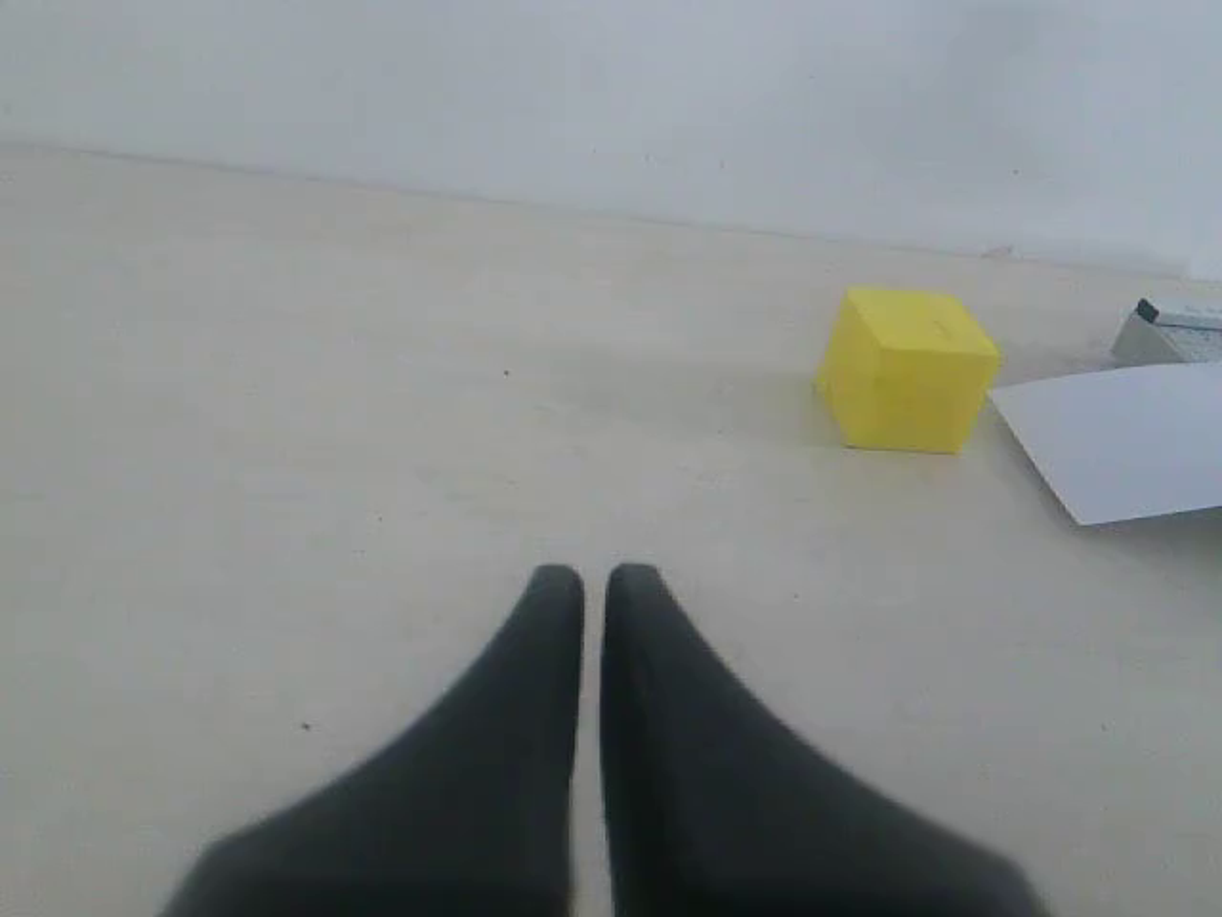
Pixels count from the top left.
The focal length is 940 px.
Operator: What does the cube at pixel (907, 369) measure across?
Robot: 9.1 centimetres
